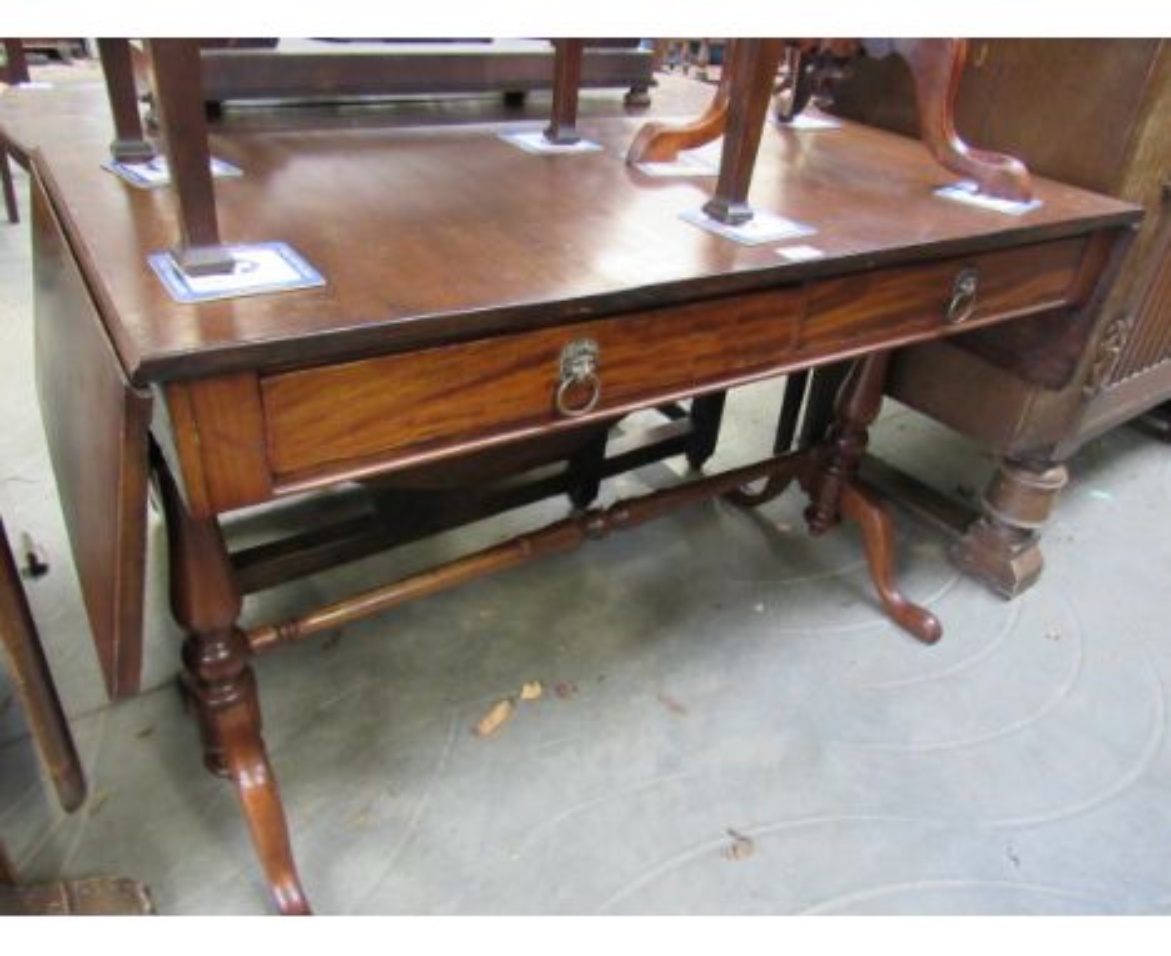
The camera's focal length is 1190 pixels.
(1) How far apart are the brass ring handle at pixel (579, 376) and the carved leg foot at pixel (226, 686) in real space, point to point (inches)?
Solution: 23 inches
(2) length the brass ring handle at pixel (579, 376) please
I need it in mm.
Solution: 73 millimeters
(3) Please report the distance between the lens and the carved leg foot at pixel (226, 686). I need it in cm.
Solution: 136 centimeters
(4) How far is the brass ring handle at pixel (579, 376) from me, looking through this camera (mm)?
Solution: 1118 millimeters
